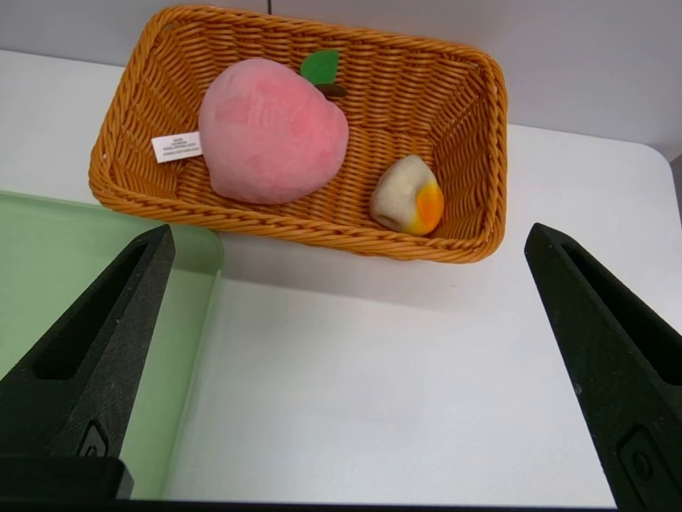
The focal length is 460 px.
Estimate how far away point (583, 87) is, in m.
0.414
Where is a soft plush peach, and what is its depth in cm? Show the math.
Location: (274, 130)
Endpoints: (199, 116), (344, 153)
Apparent span = √((344 − 199)² + (153 − 116)²) = 150 px
Actual span ≈ 11.9 cm
Depth = focal length × actual span / apparent span = 460 × 11.9 / 150 = 36.5 cm
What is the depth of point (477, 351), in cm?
37.6
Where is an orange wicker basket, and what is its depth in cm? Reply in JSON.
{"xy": [423, 105], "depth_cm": 41.8}
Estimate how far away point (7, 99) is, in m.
0.465
